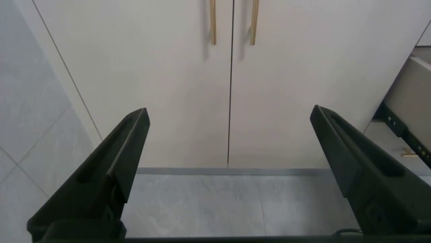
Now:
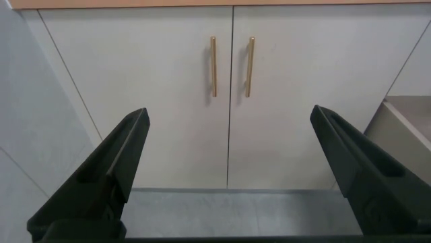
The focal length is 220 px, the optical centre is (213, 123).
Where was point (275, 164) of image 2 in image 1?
[282, 138]
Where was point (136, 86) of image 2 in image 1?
[122, 34]
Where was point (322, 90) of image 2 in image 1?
[339, 39]
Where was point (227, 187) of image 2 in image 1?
[228, 166]
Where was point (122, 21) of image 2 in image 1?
out of view
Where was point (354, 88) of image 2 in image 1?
[377, 37]
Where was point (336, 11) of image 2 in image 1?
out of view
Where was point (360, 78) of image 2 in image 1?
[385, 22]
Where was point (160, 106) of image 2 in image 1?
[151, 61]
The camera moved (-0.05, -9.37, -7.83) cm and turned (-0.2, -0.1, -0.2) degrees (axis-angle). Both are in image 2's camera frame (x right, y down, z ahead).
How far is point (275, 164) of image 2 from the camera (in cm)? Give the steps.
In image 1: (282, 138)
Lens distortion: small
With the camera's turn undone = (282, 138) rotated by (0.2, 0.1, 0.2) degrees = (282, 137)
Disparity in y = 137 − 164 = -27 px
Pixels from centre = 137 − 123 = 14 px
Depth = (focal length × move down − pixels from centre × move ahead) / disparity = (220 × (-9.37) − 14 × (-7.83)) / (-27) = (-2061.4 − (-109.62)) / (-27) = -1951.78 / (-27) = 72.3 cm
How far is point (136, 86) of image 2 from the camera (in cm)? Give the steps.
In image 1: (122, 34)
Lens distortion: small
With the camera's turn undone = (122, 34) rotated by (0.2, 0.1, 0.2) degrees = (123, 33)
Disparity in y = 33 − 86 = -53 px
Pixels from centre = 33 − 123 = -90 px
Depth = (focal length × move down − pixels from centre × move ahead) / disparity = (220 × (-9.37) − (-90) × (-7.83)) / (-53) = (-2061.4 − 704.7) / (-53) = -2766.1 / (-53) = 52.2 cm
